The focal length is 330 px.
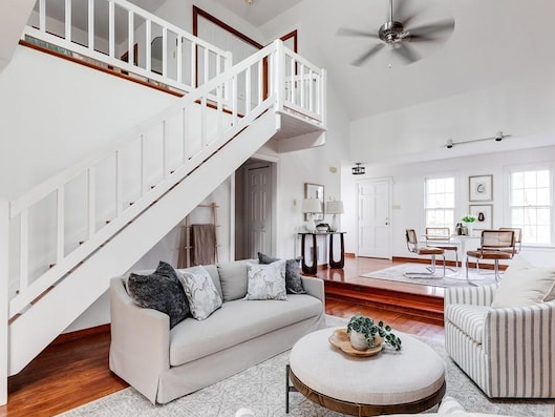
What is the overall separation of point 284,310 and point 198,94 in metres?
2.24

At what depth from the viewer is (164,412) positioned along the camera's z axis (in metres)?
2.08

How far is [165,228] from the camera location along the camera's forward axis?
9.86ft

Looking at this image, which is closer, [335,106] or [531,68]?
[531,68]

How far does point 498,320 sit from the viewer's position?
201cm

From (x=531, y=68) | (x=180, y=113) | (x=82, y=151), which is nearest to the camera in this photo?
(x=82, y=151)

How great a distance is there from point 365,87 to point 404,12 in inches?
140

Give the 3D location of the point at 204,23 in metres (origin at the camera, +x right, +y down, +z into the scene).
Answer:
(-1.18, -3.00, 5.39)

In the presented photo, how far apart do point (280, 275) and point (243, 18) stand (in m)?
5.06

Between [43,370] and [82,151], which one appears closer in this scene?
[43,370]

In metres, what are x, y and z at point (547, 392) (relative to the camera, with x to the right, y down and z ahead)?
(1.73, 1.18, 1.98)

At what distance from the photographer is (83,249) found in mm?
2593

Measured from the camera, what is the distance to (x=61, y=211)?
2.50 meters

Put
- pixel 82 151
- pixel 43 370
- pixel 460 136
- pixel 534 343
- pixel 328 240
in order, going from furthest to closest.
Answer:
pixel 328 240, pixel 460 136, pixel 82 151, pixel 43 370, pixel 534 343

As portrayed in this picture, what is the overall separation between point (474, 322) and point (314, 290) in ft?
4.91

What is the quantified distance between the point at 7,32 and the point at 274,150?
370 cm

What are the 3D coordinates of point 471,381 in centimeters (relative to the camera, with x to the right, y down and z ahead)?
(142, 126, 229)

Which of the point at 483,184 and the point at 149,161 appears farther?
the point at 483,184

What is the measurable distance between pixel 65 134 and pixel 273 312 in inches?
102

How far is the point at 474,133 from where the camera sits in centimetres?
558

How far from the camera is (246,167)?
6499 millimetres

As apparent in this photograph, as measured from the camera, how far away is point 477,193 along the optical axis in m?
6.58

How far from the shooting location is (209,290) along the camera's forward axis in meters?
2.73
